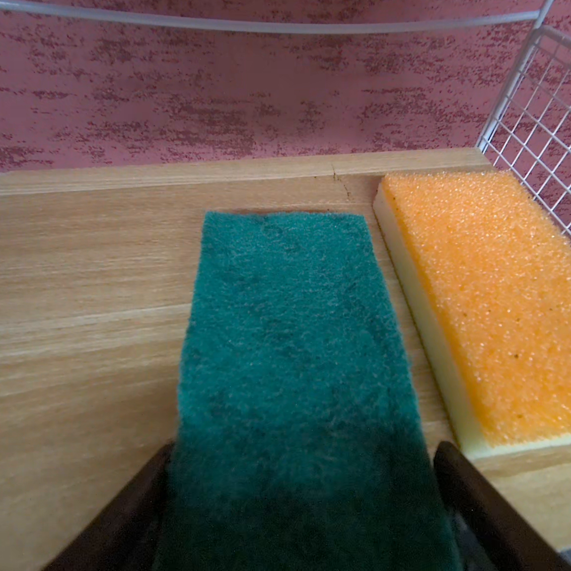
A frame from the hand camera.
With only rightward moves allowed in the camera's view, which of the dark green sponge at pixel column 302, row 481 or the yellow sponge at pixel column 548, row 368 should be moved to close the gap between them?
the dark green sponge
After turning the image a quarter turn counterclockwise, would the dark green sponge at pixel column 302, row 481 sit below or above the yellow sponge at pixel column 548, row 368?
below
